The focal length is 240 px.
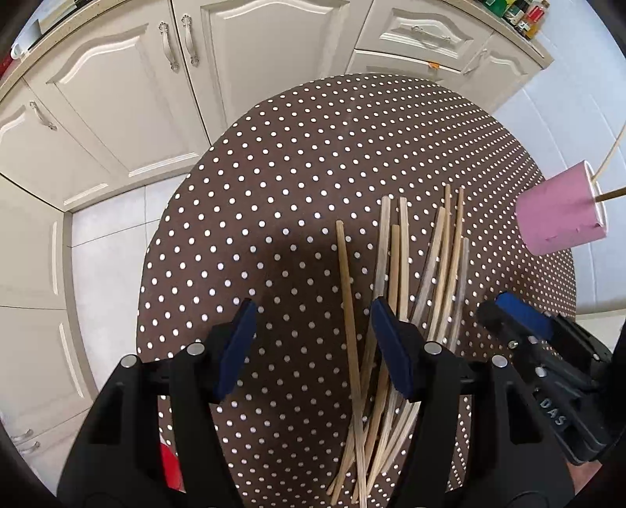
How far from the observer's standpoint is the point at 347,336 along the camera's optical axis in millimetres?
142

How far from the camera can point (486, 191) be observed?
0.20 metres

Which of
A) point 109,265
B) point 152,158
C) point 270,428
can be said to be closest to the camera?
point 270,428

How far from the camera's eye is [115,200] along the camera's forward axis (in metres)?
0.76

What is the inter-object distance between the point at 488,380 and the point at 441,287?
0.11 m

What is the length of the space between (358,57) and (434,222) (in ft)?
1.80

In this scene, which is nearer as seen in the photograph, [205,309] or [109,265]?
[205,309]

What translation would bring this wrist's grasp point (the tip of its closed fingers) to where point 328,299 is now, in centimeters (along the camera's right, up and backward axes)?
(0.9, -0.1, -1.7)

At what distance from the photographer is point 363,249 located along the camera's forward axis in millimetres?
158

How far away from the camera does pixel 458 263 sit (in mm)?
170

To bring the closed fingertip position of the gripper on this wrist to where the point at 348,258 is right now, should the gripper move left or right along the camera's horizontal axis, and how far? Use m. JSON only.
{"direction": "right", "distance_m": 0.022}

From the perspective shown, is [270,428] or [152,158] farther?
[152,158]

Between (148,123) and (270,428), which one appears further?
(148,123)

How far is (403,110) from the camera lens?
0.20 m

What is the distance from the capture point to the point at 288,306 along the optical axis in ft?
0.47

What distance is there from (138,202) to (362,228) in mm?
981

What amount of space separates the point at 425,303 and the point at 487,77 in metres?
0.93

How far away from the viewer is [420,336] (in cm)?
8.4

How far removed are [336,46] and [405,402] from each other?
2.138 feet

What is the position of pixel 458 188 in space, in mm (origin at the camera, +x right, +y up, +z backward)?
(130, 48, -187)

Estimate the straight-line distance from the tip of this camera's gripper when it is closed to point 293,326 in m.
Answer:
0.02

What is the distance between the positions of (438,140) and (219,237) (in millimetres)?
209

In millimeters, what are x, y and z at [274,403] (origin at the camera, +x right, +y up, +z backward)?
(-25, -104, -128)

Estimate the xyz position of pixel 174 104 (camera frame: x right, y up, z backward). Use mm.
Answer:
(-359, 352, -471)

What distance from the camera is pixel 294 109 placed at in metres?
0.17

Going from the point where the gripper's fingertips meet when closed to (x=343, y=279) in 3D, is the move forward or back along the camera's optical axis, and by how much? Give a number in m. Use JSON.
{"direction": "forward", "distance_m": 0.019}

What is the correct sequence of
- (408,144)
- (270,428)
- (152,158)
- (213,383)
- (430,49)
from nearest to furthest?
1. (213,383)
2. (270,428)
3. (408,144)
4. (430,49)
5. (152,158)
